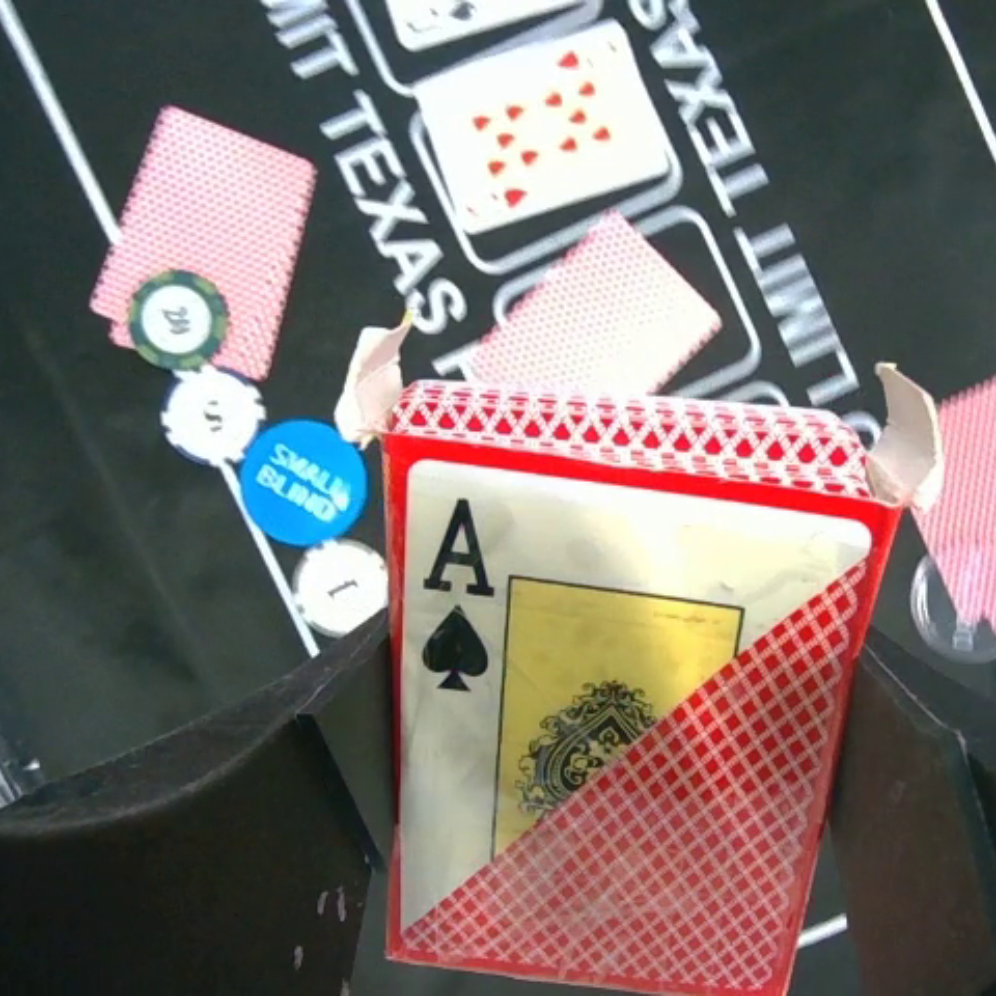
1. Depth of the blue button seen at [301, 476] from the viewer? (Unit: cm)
36.0 centimetres
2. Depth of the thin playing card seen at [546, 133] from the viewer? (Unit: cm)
36.4 centimetres
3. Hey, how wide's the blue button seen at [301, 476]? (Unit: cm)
4.9 centimetres
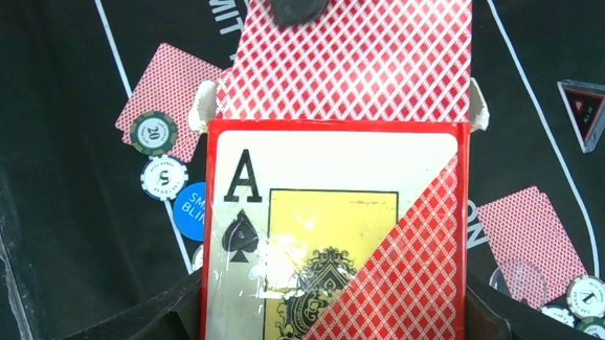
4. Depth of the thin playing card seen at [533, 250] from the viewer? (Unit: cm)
40.1 centimetres
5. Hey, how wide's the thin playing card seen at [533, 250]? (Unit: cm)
6.9 centimetres
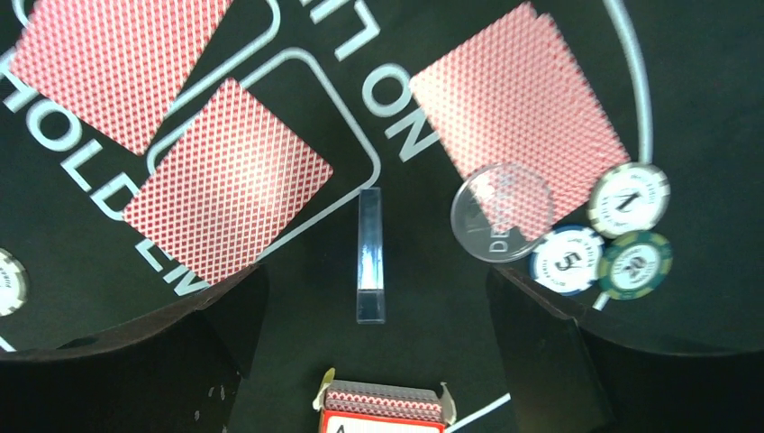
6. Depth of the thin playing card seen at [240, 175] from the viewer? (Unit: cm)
18.5 centimetres
